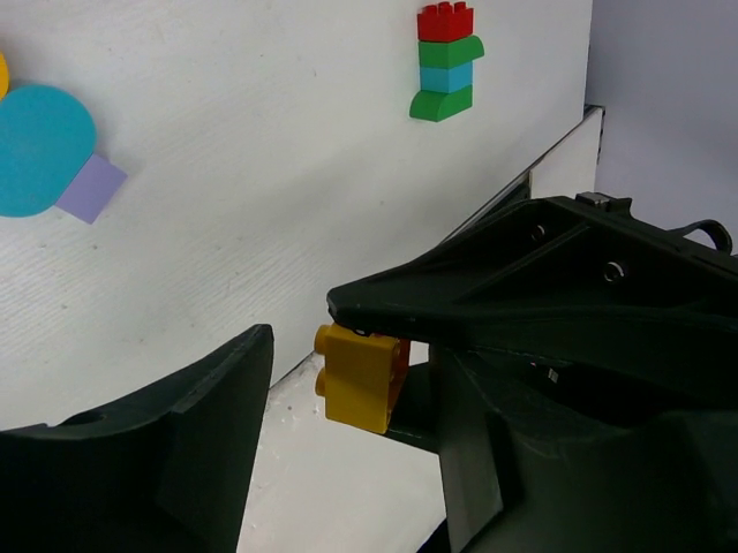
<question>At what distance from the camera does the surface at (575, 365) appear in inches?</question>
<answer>About 4.3 in from the camera.</answer>
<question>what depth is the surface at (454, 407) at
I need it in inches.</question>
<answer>Close to 4.1 in.</answer>
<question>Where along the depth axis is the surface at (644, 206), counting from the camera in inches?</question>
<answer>I'd say 27.1 in.</answer>
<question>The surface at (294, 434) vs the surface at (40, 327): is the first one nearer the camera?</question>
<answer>no</answer>
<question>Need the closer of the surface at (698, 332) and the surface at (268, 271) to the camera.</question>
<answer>It looks like the surface at (698, 332) is nearer.</answer>
